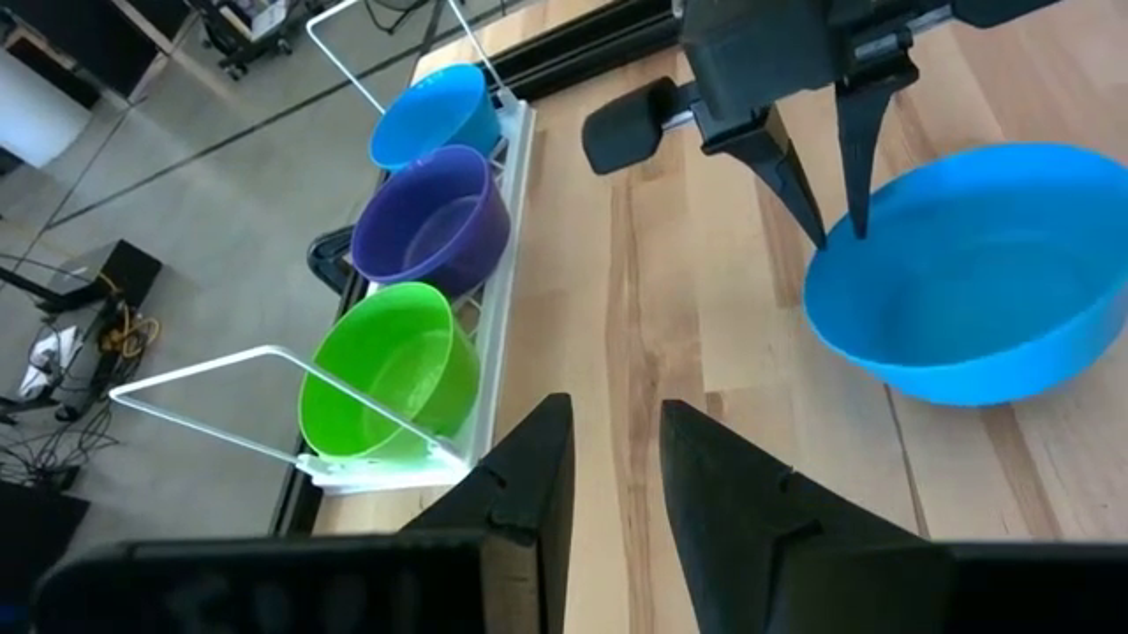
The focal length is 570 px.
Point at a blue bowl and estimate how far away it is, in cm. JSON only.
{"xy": [970, 302], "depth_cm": 26.0}
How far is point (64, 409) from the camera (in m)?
2.353
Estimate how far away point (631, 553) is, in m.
0.281
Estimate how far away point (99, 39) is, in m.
4.138
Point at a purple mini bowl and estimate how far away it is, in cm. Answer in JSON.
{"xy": [432, 228], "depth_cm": 45.4}
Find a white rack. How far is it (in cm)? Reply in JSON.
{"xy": [425, 476], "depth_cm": 35.3}
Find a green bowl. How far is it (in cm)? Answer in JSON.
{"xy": [397, 349], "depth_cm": 40.7}
